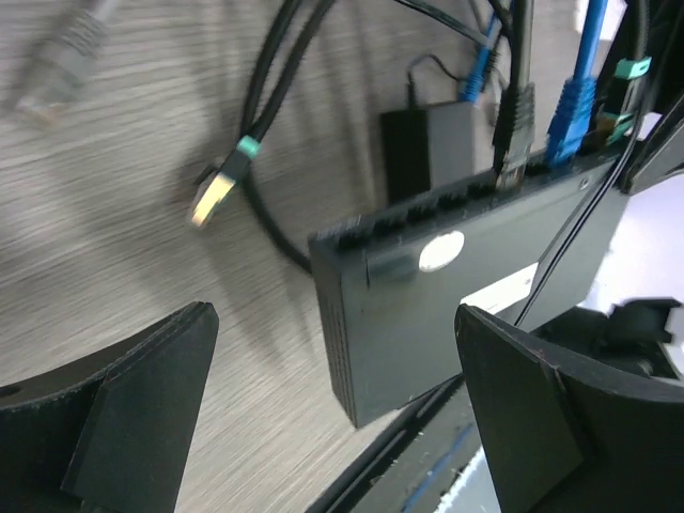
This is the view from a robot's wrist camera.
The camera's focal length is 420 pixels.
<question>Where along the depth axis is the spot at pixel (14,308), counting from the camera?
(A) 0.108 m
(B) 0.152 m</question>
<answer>B</answer>
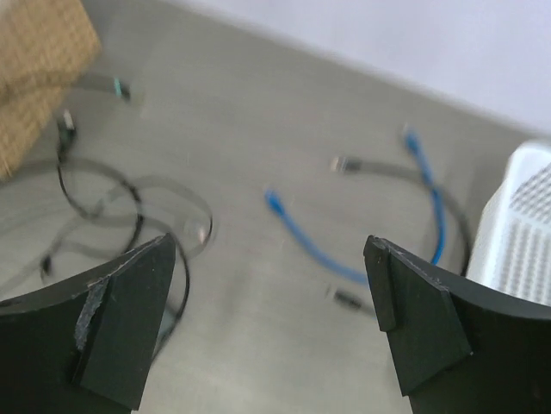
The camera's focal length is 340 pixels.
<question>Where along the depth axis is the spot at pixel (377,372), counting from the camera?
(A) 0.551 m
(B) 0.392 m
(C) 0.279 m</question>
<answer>B</answer>
